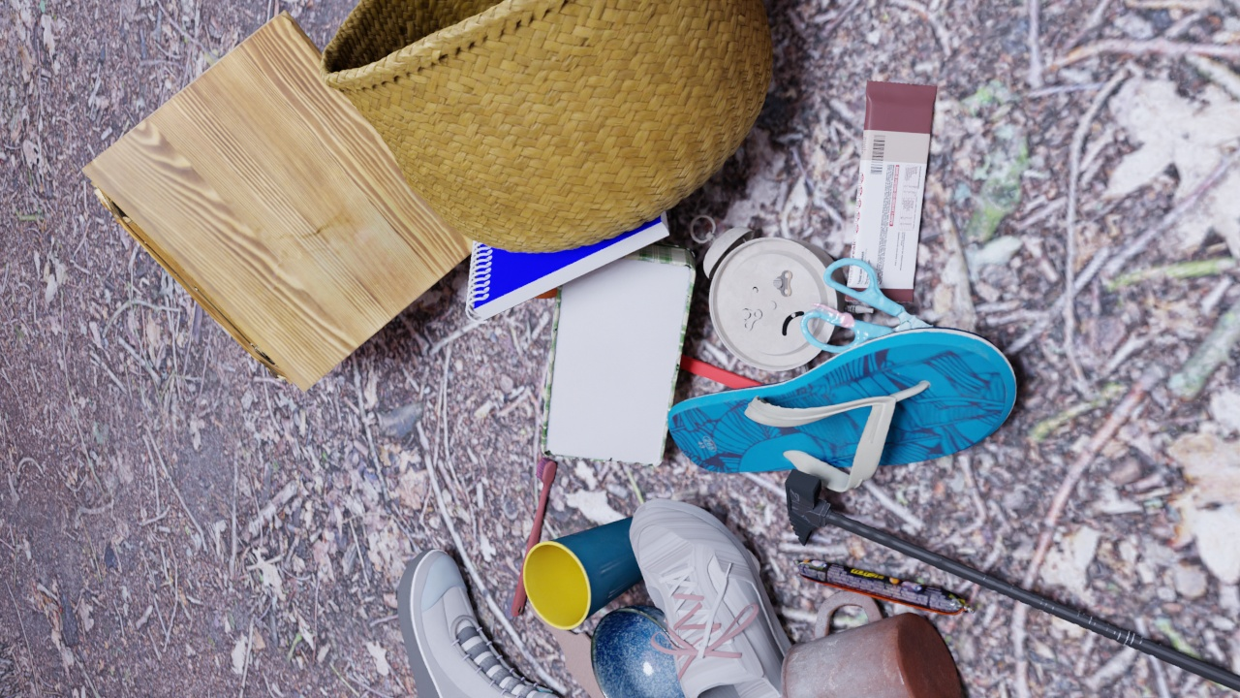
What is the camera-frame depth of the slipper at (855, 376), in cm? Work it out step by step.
Edge pixels: (690, 460), (1011, 365)
Actual span across the view ≈ 25.5 cm
Apparent span = √((1011 - 690)² + (460 - 365)²) = 335 px
Focal length ≈ 890 px
Distance from the camera = focal length · actual span / apparent span = 890 · 25.5 / 335 = 67.7 cm
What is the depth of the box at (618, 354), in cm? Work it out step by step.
Edge pixels: (649, 245), (612, 461)
Actual span across the view ≈ 19.0 cm
Apparent span = √((649 - 612)² + (461 - 245)²) = 219 px
Distance from the camera = focal length · actual span / apparent span = 890 · 19.0 / 219 = 77.2 cm
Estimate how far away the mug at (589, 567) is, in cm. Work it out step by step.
Edge pixels: (526, 595), (637, 564)
Actual span across the view ≈ 10.6 cm
Apparent span = √((637 - 526)² + (595 - 564)²) = 115 px
Distance from the camera = focal length · actual span / apparent span = 890 · 10.6 / 115 = 82.0 cm
